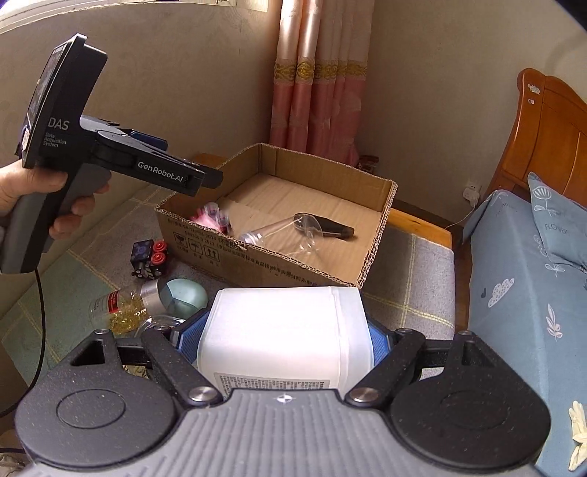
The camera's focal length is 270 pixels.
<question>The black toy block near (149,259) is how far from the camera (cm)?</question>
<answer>31.1 centimeters.</answer>
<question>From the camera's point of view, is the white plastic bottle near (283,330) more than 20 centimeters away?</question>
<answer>No.</answer>
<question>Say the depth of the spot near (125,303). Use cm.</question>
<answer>24.1 centimeters.</answer>
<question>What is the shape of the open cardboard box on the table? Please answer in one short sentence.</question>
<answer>The open cardboard box is rectangular.</answer>
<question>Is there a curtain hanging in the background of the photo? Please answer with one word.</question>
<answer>Yes</answer>
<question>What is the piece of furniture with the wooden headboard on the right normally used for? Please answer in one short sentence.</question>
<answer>It is normally used for sleeping.</answer>
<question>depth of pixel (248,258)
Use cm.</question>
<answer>27.4 centimeters.</answer>
